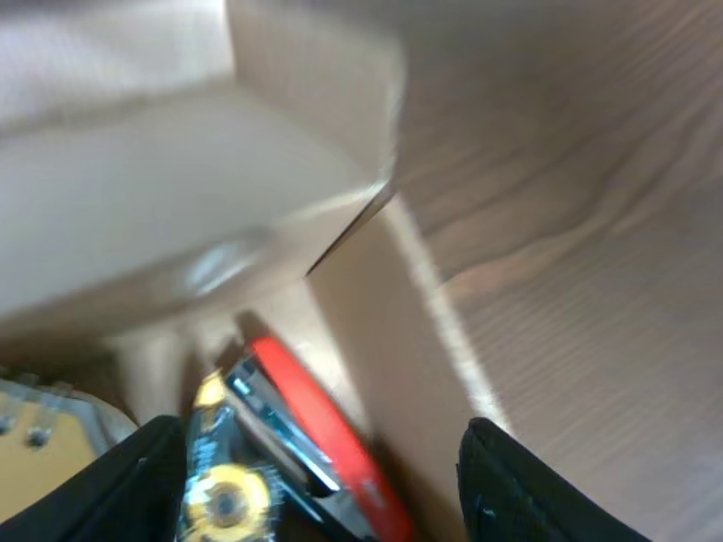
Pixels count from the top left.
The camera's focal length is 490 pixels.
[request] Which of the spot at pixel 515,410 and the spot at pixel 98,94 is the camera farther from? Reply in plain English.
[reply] Between the spot at pixel 515,410 and the spot at pixel 98,94, the more distant from the lens is the spot at pixel 515,410.
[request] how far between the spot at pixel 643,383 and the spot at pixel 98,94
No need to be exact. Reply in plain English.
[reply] Going straight from the spot at pixel 643,383 to the spot at pixel 98,94 covers 322 millimetres.
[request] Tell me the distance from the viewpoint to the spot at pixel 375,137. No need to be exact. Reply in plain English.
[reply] Looking through the camera, the spot at pixel 375,137 is about 145 millimetres away.
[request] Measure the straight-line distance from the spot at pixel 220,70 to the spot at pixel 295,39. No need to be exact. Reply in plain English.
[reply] The direct distance between the spot at pixel 220,70 and the spot at pixel 295,39 works out to 72 millimetres.
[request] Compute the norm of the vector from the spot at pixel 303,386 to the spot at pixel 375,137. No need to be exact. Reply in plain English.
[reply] The straight-line distance between the spot at pixel 303,386 and the spot at pixel 375,137 is 106 millimetres.
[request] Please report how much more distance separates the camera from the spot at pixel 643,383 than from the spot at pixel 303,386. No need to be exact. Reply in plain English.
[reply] Relative to the spot at pixel 303,386, the spot at pixel 643,383 is further back by 91 millimetres.
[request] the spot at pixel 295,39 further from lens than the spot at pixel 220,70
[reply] no
